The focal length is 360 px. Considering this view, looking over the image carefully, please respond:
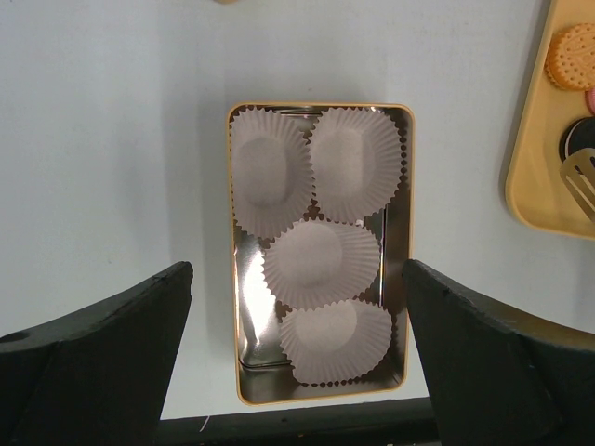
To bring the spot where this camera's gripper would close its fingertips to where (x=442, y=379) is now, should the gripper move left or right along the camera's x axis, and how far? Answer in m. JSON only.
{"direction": "right", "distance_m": 0.045}

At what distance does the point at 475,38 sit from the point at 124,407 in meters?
0.32

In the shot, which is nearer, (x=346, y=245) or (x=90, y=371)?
(x=90, y=371)

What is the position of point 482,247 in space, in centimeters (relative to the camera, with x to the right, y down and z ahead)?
(15.0, 1.8, 30.0)

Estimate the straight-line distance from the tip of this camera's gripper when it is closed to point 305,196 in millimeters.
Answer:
94

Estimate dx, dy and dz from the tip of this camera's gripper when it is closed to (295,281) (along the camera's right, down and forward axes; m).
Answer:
(-0.002, 0.020, 0.100)

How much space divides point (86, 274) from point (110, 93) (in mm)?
124

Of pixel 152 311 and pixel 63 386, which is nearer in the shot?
pixel 63 386

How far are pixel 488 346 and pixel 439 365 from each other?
3.4 cm

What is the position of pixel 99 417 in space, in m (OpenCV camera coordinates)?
(-0.045, 0.043, 0.081)

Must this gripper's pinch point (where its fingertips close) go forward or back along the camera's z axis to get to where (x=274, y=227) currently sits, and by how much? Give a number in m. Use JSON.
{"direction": "forward", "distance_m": 0.091}

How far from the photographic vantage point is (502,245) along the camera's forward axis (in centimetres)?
30.2

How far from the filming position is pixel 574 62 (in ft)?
0.89

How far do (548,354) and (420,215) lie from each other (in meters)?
0.23

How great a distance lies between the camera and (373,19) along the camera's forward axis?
0.847ft

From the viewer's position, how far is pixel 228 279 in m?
0.27

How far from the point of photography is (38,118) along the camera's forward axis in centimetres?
23.3

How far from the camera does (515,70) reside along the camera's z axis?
11.06 inches

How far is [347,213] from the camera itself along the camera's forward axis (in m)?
0.25

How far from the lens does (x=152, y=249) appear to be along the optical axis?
25.6cm

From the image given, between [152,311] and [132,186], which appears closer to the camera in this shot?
[152,311]

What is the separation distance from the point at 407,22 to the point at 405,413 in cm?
31.8

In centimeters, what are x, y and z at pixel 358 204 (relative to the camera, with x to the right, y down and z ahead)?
(4.0, -1.5, 25.2)

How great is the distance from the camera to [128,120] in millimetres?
242

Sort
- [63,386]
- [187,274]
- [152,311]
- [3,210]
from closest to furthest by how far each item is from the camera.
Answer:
[63,386] < [152,311] < [187,274] < [3,210]

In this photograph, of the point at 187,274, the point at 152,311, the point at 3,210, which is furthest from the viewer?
the point at 3,210

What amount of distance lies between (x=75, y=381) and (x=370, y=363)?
22.6 cm
